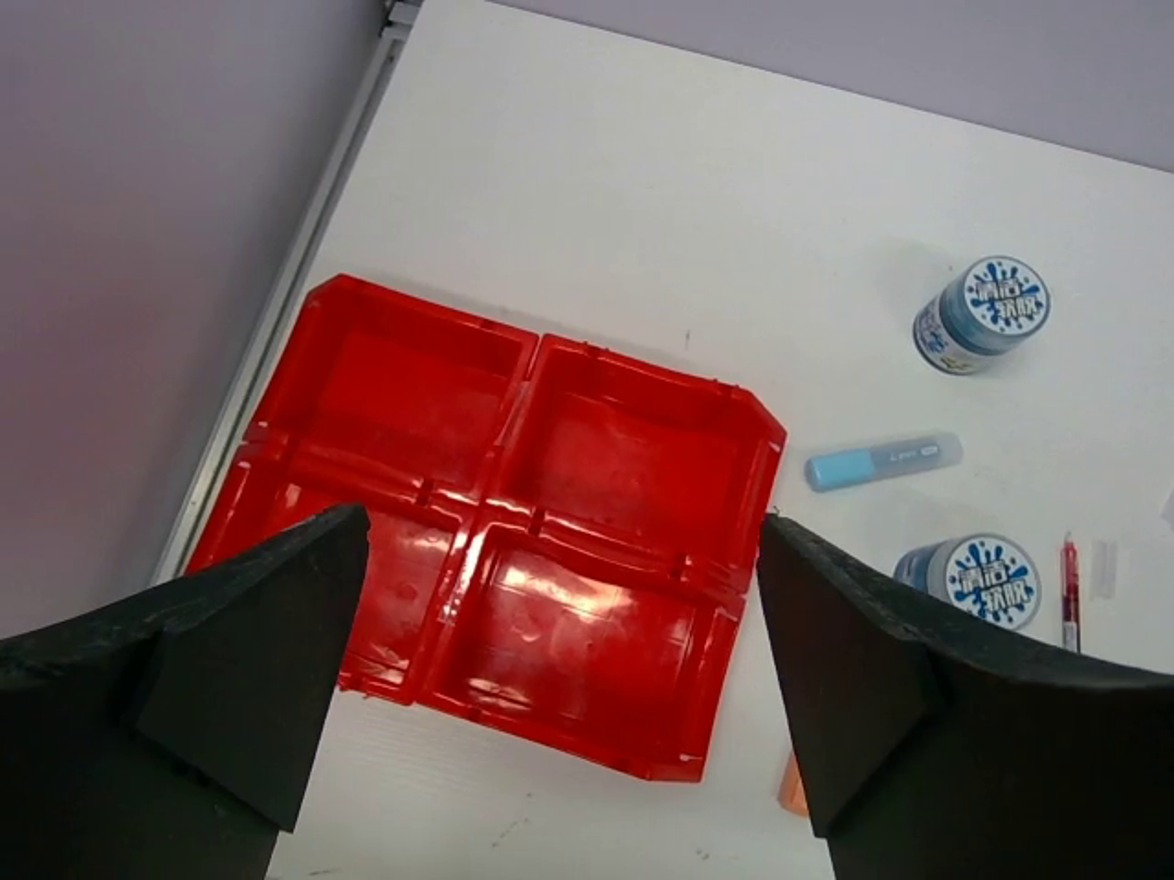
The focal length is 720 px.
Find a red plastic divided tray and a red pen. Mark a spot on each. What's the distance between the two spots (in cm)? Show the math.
Red plastic divided tray: pixel (564, 494), depth ≈ 51.7 cm
Red pen: pixel (1070, 567), depth ≈ 51.7 cm
Offset across the image ≈ 37.1 cm
Depth offset = 51.7 − 51.7 = 0.0 cm
Total distance = √(offset across the image² + depth offset²) = √(37.1² + 0.0²) = 37.1 cm
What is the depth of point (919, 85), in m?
0.597
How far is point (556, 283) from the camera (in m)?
0.563
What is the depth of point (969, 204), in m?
0.594
